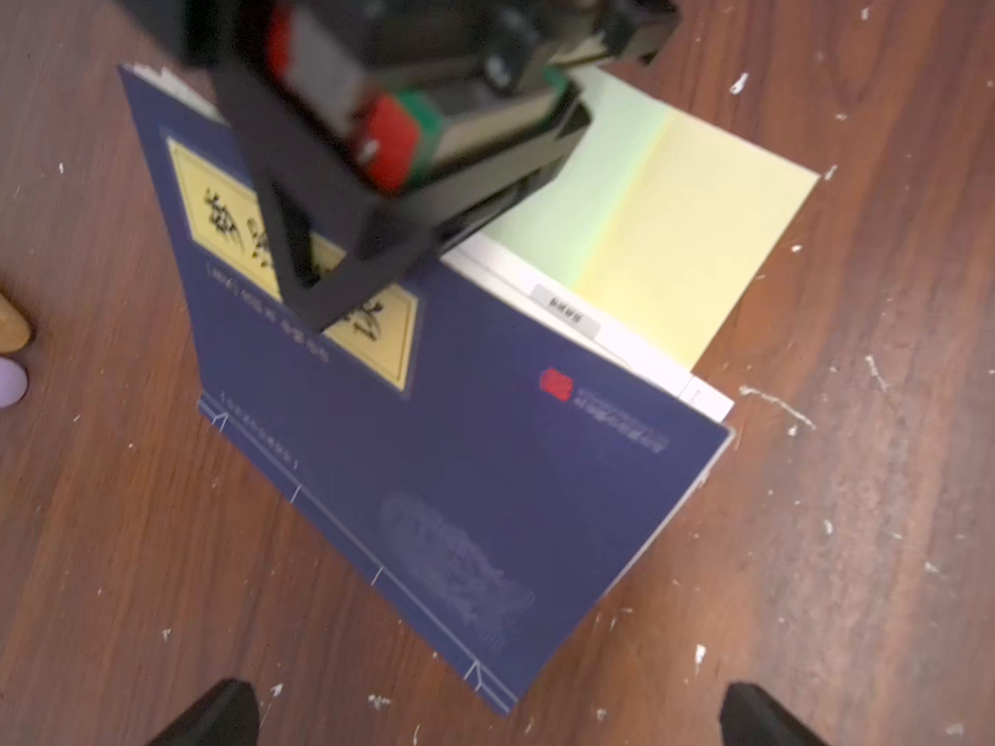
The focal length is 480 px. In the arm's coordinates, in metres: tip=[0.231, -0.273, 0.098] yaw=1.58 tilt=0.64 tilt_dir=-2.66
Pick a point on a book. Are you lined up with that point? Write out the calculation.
Book: pixel (482, 458)
Where the gripper would land if lowered vertically: (538, 604)
Offset right in the picture ≈ -0.010 m
Offset up in the picture ≈ 0.040 m
Picture right, in the arm's axes = (cos(yaw), sin(yaw)) = (cos(1.58), sin(1.58)) = (-0.009, 1.000)
Picture up, in the arm's axes = (-sin(yaw), cos(yaw)) = (-1.000, -0.009)
Move = offset right × picture right + offset up × picture up = -0.010 × (-0.009, 1.000) + 0.040 × (-1.000, -0.009) = (-0.040, -0.010) m
Target = tip + move = (0.231, -0.273) + (-0.040, -0.010) = (0.191, -0.283) m
Length of the move = √((-0.040)² + (-0.010)²) = 0.041 m
Lined up (within 0.02 m)? 0.041 ≥ 0.02, so no
